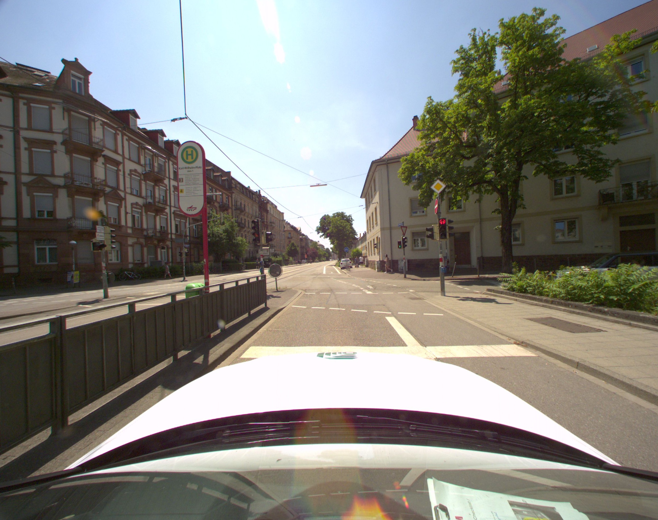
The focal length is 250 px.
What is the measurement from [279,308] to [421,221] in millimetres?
17927

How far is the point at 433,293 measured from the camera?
10.4 metres

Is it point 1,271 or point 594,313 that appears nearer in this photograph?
point 594,313

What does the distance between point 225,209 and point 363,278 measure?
124ft

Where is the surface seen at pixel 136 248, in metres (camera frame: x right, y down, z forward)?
(-21.71, -1.11, 27.08)

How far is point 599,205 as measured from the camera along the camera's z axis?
15.1 meters

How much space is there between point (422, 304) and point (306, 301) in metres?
4.10

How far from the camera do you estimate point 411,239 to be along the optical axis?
73.2 ft

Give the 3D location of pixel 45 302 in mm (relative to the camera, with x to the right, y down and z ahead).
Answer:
(-13282, 1976, 11328)

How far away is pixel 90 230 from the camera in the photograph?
69.8 feet

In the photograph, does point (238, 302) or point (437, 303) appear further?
point (437, 303)

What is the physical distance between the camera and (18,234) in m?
19.8

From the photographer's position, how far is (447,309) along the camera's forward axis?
7366mm

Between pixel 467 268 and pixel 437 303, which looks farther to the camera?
pixel 467 268

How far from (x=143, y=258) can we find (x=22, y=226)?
9071 millimetres

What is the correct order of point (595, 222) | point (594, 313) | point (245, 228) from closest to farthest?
1. point (594, 313)
2. point (595, 222)
3. point (245, 228)

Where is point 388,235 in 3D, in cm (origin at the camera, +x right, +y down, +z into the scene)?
(510, -210, 2307)

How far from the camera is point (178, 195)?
182 inches

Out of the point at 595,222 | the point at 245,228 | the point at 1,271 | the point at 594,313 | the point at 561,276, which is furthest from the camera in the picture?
the point at 245,228

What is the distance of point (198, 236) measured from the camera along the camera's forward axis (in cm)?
3831

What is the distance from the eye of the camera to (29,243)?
784 inches

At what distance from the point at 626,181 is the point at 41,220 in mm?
42270

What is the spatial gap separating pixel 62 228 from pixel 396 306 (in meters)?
28.2
